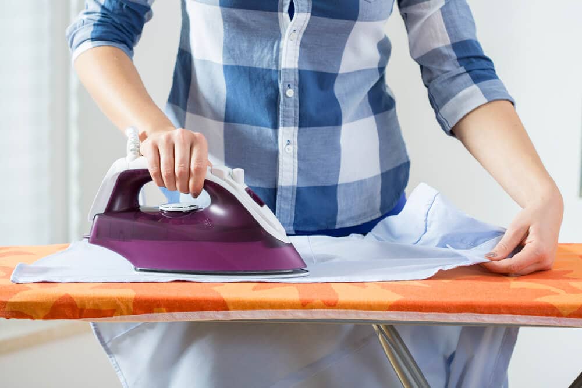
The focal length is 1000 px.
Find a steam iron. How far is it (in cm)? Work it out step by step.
Location: (191, 228)
Opposite edges: (92, 207), (303, 261)
Size in pixels = √((303 − 92)² + (261 − 207)²) = 218 px
Physical size ≈ 27.0 cm
Depth = focal length × physical size ÷ size in pixels = 1000 × 27.0 ÷ 218 = 123.9 cm
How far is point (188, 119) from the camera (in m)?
1.507
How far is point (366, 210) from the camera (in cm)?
153.0
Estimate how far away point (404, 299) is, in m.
1.121
